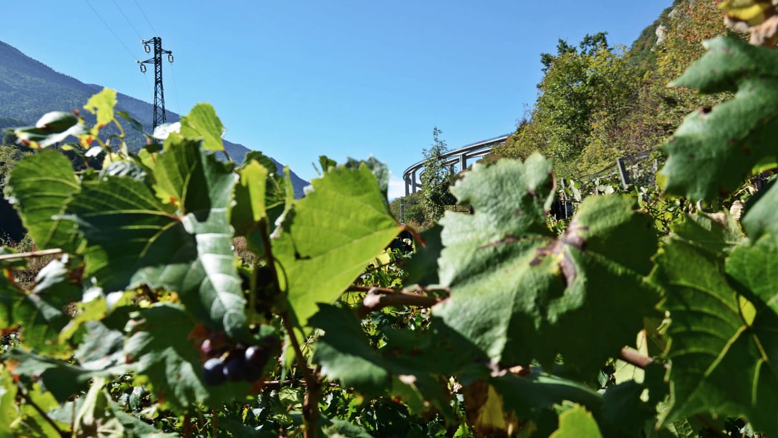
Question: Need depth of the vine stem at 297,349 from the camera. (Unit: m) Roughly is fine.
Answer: Along the camera's viewing axis, the vine stem at 297,349 is 0.43 metres out.

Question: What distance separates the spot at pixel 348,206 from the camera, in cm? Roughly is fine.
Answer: Measured from the camera, the spot at pixel 348,206 is 48 centimetres away.

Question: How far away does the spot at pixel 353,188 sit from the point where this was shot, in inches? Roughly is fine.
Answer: From the viewpoint of this photo, the spot at pixel 353,188 is 19 inches away.

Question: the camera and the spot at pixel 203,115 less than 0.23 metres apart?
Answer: No

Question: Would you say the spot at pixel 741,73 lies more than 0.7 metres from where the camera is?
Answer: No

